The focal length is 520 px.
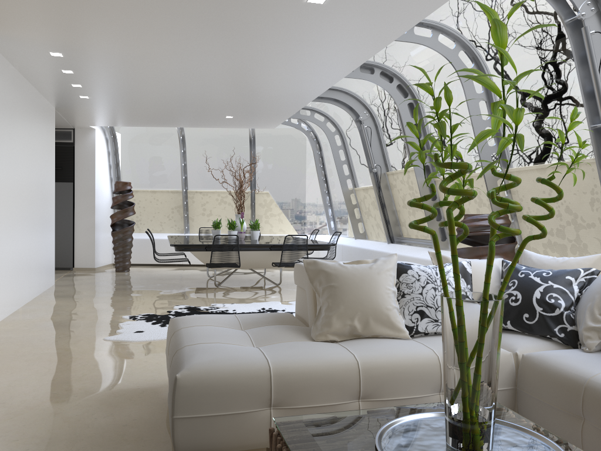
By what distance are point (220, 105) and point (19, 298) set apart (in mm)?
3973

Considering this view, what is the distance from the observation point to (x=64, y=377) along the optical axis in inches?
149

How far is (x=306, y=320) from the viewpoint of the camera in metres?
3.62

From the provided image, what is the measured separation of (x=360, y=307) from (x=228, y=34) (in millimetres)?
3152

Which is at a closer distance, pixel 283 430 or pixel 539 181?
pixel 539 181

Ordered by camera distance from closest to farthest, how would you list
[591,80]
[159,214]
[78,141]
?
[591,80], [78,141], [159,214]

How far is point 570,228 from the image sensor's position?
510 centimetres

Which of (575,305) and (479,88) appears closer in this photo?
(575,305)

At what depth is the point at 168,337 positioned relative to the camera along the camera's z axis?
3378mm

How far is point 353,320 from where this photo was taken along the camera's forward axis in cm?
301

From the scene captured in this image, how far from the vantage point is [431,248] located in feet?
24.7

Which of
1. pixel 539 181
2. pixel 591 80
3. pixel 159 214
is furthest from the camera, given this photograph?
pixel 159 214

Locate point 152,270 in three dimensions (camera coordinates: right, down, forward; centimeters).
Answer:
(-309, 94, 1087)

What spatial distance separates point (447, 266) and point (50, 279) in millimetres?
7024

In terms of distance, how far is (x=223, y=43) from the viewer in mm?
5209

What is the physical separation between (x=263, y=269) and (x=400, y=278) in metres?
8.11

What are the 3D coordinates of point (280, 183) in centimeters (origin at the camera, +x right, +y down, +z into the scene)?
(-46, -96, 1191)

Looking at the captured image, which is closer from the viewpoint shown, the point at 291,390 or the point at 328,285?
the point at 291,390

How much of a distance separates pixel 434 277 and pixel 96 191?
29.8 feet

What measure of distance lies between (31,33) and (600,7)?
16.4ft

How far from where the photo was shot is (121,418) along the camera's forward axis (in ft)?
9.97

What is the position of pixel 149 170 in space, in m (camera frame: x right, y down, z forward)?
(-3.41, -1.24, 11.78)

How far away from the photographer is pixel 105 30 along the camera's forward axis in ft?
16.0
